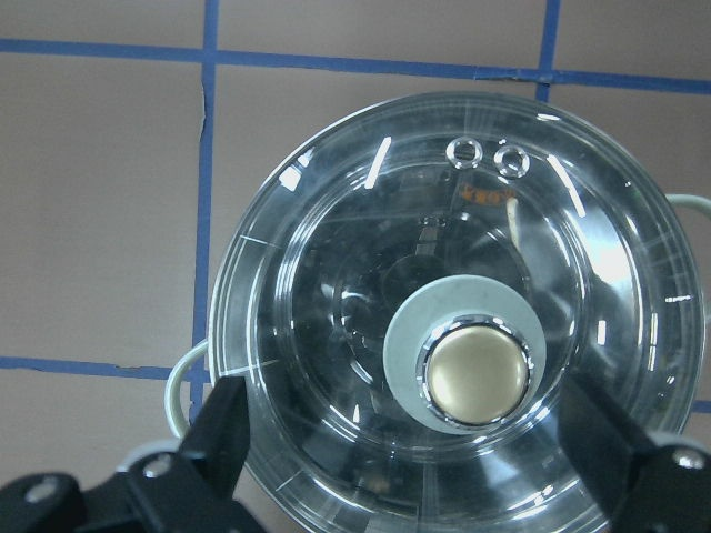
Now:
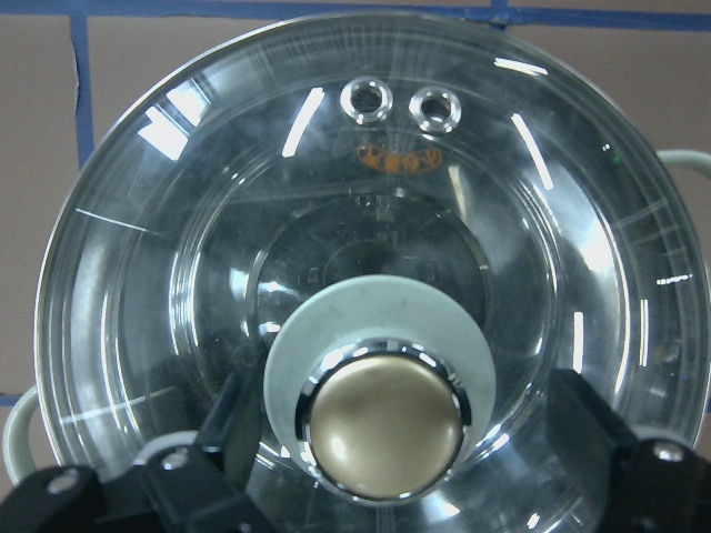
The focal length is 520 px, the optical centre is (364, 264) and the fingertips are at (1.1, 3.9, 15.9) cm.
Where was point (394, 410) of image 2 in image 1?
[483, 362]
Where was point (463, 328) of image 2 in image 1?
[526, 312]
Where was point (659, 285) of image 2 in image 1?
[667, 303]
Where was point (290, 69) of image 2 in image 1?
[405, 127]
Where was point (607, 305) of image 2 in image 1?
[624, 315]
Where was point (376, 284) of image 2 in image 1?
[466, 280]
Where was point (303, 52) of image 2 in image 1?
[417, 116]
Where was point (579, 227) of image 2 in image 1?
[604, 250]
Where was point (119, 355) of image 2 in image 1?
[256, 331]
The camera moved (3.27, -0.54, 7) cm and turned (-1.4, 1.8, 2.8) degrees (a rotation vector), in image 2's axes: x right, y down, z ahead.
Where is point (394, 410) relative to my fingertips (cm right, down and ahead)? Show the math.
Match in image 1: (483, 362)
Lens distortion: small
Without the rotation = (483, 362) rotated by (1.4, -1.8, -2.8) degrees = (470, 343)
Parallax in x = 470 − 394 = 76 px
Pixels from centre = 470 − 364 = 106 px
Depth = (focal length × move right − pixels from centre × move ahead) ÷ parallax = (520 × 3.27 − 106 × 7) ÷ 76 = (1700.4 − 742) ÷ 76 = 958.4 ÷ 76 = 12.6 cm
Right of the camera = (x − centre x) × depth ÷ focal length = (394 − 364) × 12.6 ÷ 520 = 0.7 cm
Down from the camera = (y − centre y) × depth ÷ focal length = (410 − 264) × 12.6 ÷ 520 = 3.5 cm
Offset = (right, down, depth) − fingertips = (0.7, 3.5, 12.6) − (1.1, 3.9, 15.9) = (-0.4, -0.4, -3.3) cm
Between the fingers? maybe
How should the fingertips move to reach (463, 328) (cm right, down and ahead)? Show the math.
Match in image 1: (526, 312)
Lens distortion: small
Without the rotation = (526, 312) rotated by (1.4, -1.8, -2.8) degrees = (510, 291)
Parallax in x = 510 − 463 = 47 px
Pixels from centre = 510 − 364 = 146 px
Depth = (focal length × move right − pixels from centre × move ahead) ÷ parallax = (520 × 3.27 − 146 × 7) ÷ 47 = (1700.4 − 1022) ÷ 47 = 678.4 ÷ 47 = 14.4 cm
Right of the camera = (x − centre x) × depth ÷ focal length = (463 − 364) × 14.4 ÷ 520 = 2.7 cm
Down from the camera = (y − centre y) × depth ÷ focal length = (328 − 264) × 14.4 ÷ 520 = 1.8 cm
Offset = (right, down, depth) − fingertips = (2.7, 1.8, 14.4) − (1.1, 3.9, 15.9) = (1.6, -2.1, -1.5) cm
Between the fingers? no
